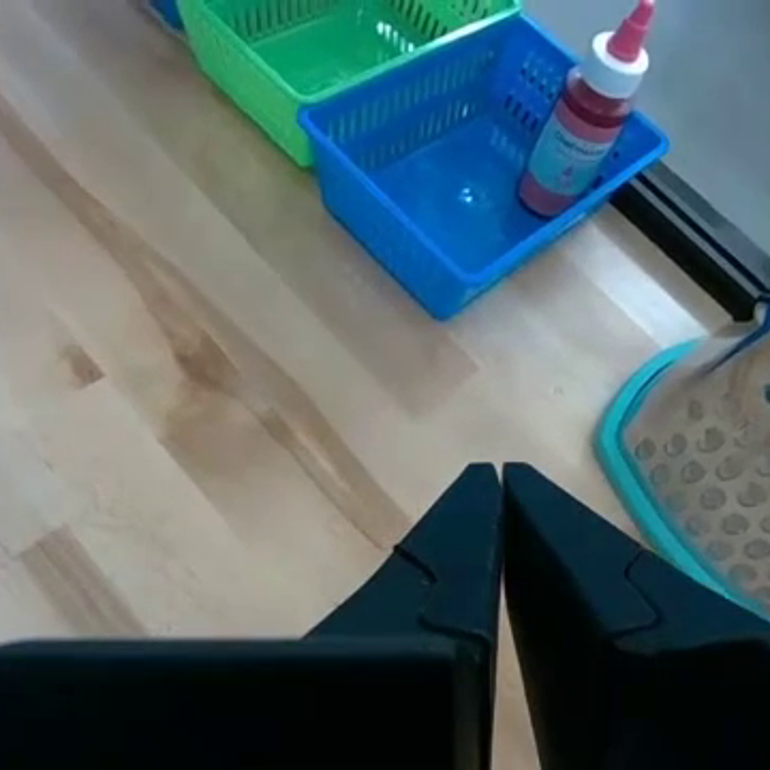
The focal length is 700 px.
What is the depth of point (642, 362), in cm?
35.2
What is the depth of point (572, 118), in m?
0.32
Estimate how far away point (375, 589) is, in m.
0.07
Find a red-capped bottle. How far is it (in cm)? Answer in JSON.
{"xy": [591, 116], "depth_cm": 31.7}
